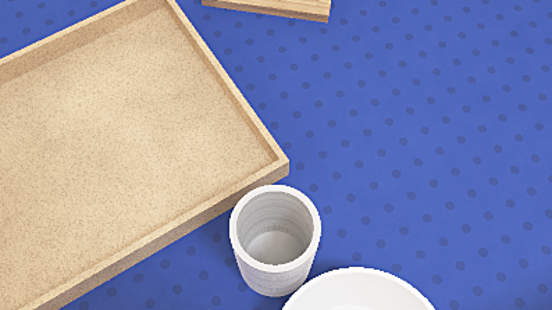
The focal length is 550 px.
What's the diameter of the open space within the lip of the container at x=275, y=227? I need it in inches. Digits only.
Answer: 1.7
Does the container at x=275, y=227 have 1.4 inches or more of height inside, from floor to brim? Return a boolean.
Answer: True
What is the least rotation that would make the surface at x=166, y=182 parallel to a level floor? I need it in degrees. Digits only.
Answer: 0
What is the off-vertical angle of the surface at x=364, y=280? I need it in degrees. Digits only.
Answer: 14
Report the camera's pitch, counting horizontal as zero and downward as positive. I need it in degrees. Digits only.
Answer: 64
